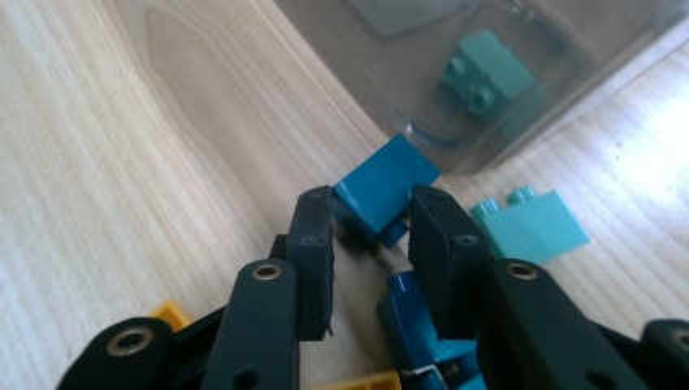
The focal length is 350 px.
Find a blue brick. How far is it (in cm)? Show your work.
Location: (384, 186)
Edge pixels: (348, 230), (423, 155)
Apparent size = sqrt((423 - 348)^2 + (230 - 155)^2) = 106 px
True size ≈ 3.4 cm
Depth = focal length * true size / apparent size = 350 * 3.4 / 106 = 11.2 cm
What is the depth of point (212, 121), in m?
0.126
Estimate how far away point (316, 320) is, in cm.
7.3
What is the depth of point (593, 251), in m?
0.125
